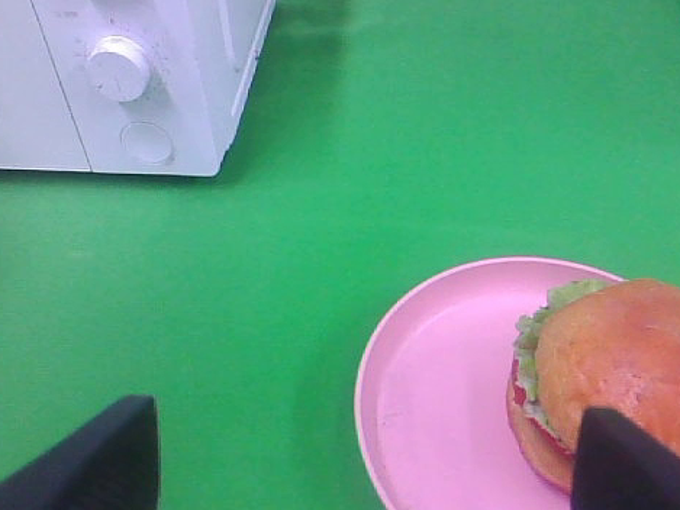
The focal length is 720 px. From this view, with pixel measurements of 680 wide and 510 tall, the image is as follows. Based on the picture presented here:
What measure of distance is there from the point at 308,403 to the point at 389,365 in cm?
5.0

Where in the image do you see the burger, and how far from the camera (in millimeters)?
(643,377), 305 millimeters

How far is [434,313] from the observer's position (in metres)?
0.434

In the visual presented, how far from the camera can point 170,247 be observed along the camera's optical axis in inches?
19.76

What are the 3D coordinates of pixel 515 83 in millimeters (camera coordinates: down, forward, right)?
(-149, 626, 152)

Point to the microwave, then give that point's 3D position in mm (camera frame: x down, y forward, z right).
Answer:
[99, 44], at (-130, 460, -148)

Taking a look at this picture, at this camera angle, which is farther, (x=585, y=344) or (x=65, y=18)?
(x=65, y=18)

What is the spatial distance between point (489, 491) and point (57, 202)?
14.42 inches

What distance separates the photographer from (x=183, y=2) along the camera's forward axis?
0.442 metres

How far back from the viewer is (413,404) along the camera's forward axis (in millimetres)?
399

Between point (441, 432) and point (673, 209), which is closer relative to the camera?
point (441, 432)

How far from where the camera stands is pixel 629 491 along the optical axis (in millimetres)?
97

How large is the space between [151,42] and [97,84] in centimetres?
4.3

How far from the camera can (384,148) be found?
22.45 inches

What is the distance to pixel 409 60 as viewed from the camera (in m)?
0.657

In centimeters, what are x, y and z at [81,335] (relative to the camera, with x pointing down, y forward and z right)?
(4.9, 45.1, -15.7)

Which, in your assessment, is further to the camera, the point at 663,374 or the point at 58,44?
the point at 58,44

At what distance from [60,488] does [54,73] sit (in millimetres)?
453

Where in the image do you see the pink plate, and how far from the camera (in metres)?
[432, 435], 0.385 metres

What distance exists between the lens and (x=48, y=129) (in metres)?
0.518
